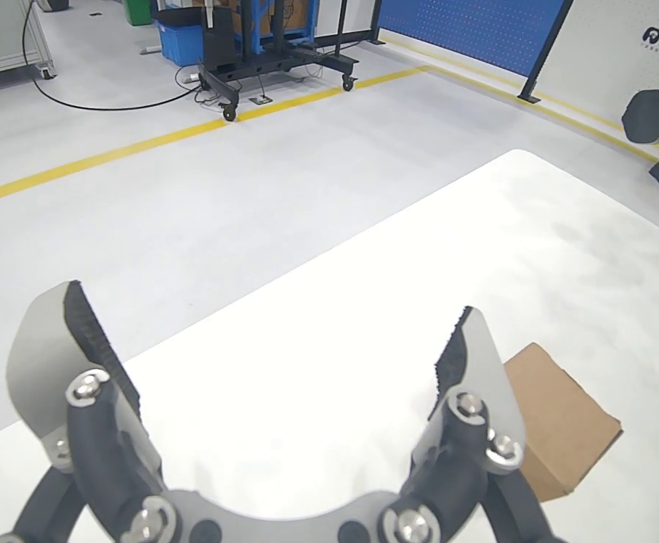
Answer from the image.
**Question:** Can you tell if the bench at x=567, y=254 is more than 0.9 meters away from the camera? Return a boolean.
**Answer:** False

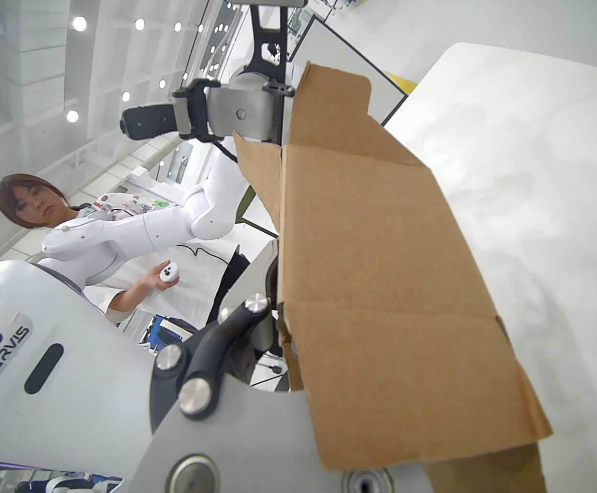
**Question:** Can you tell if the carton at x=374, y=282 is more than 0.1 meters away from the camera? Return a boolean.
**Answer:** False

